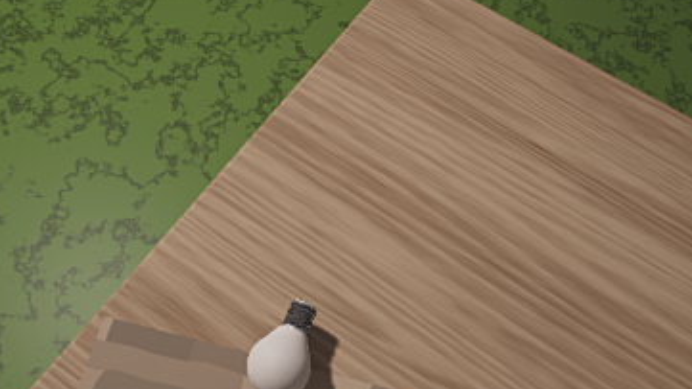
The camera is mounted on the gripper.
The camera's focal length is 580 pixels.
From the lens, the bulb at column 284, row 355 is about 8 in away.
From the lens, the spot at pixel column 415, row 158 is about 11 in away.
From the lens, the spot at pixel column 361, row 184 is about 11 in away.
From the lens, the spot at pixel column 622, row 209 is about 11 in away.
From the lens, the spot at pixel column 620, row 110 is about 13 in away.
